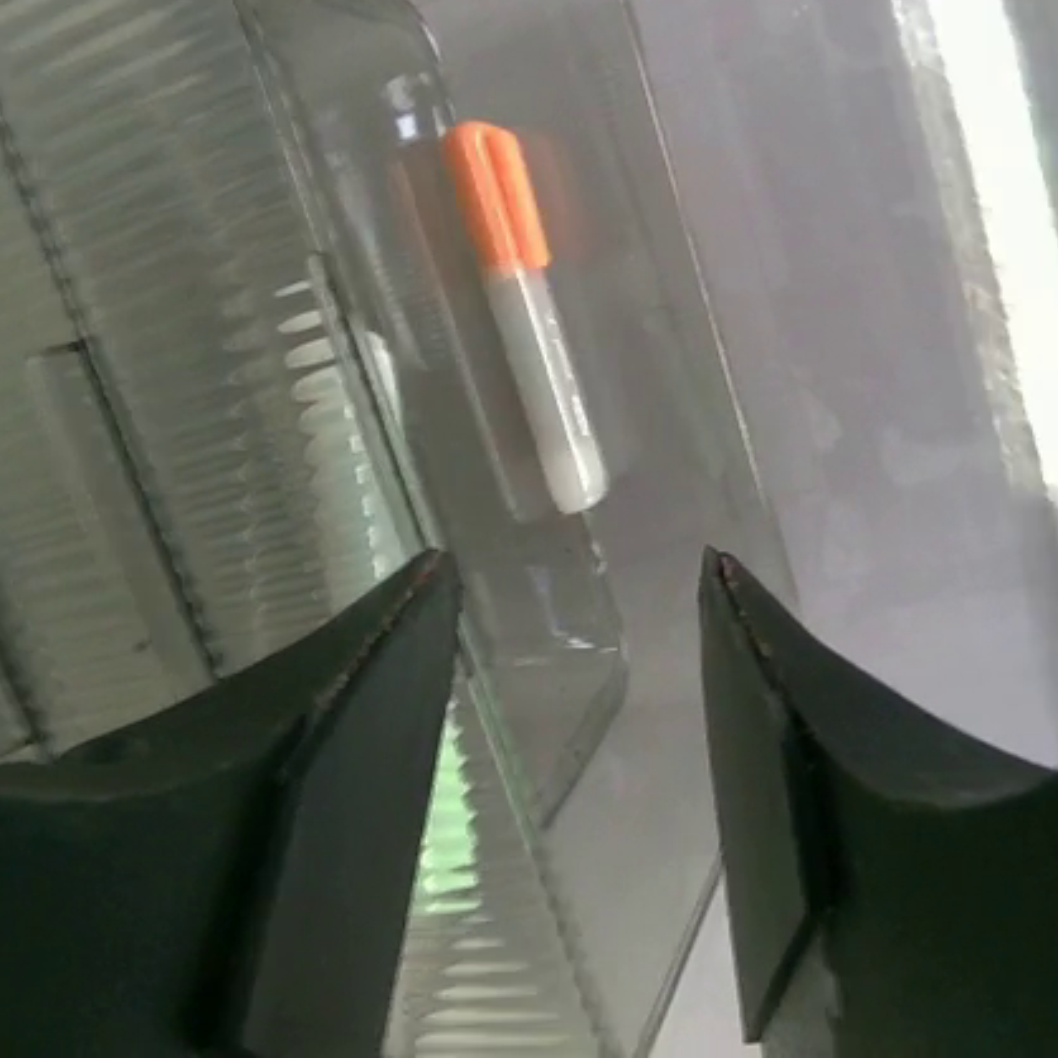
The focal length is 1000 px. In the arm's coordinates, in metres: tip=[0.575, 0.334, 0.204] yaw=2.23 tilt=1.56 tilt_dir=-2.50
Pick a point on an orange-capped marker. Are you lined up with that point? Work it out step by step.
Orange-capped marker: pixel (484, 153)
Going straight down, the gripper lands at: (95, 688)
Offset right in the image ≈ 0.033 m
Offset up in the image ≈ 0.181 m
Image right, in the arm's axes = (cos(yaw), sin(yaw)) = (cos(2.23), sin(2.23)) = (-0.612, 0.790)
Image up, in the arm's axes = (-sin(yaw), cos(yaw)) = (-0.790, -0.612)
Move = offset right · image right + offset up · image up = 0.033 · (-0.612, 0.790) + 0.181 · (-0.790, -0.612) = (-0.163, -0.085) m
Target = tip + move = (0.575, 0.334) + (-0.163, -0.085) = (0.412, 0.249) m
Distance to move = √((-0.163)² + (-0.085)²) = 0.184 m
Lined up (within 0.02 m)? 0.184 ≥ 0.02, so no
